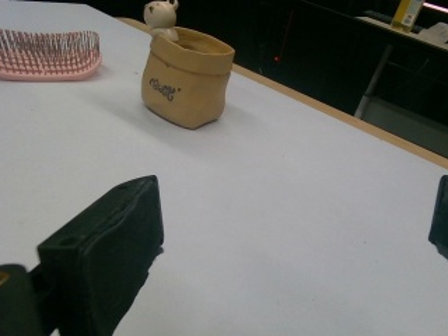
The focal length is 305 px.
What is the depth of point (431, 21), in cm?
138.6
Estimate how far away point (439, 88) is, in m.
1.580
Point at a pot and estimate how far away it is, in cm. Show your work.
Pixel: (186, 84)
Endpoints: (146, 63), (232, 65)
Apparent span = √((232 - 146)² + (65 - 63)²) = 86 px
Real span ≈ 8.1 cm
Depth = focal length × real span / apparent span = 305 × 8.1 / 86 = 28.7 cm
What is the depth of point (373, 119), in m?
1.699
